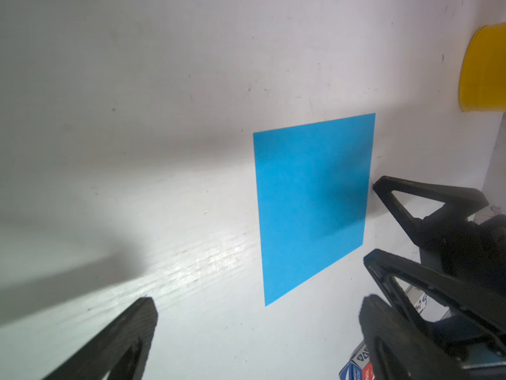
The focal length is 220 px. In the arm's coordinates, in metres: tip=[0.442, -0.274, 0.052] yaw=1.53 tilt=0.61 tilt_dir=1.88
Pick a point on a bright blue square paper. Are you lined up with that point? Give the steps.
Bright blue square paper: at (312, 159)
Spot straight below the gripper: (221, 256)
Offset right in the image ≈ 0.070 m
Offset up in the image ≈ 0.048 m
Image right, in the arm's axes = (cos(yaw), sin(yaw)) = (cos(1.53), sin(1.53)) = (0.041, 0.999)
Image up, in the arm's axes = (-sin(yaw), cos(yaw)) = (-0.999, 0.041)
Move = offset right × image right + offset up × image up = 0.070 × (0.041, 0.999) + 0.048 × (-0.999, 0.041) = (-0.045, 0.072) m
Goal = tip + move = (0.442, -0.274) + (-0.045, 0.072) = (0.397, -0.202) m
Length of the move = √((-0.045)² + 0.072²) = 0.085 m
Lined up (within 0.02 m)? 0.085 ≥ 0.02, so no
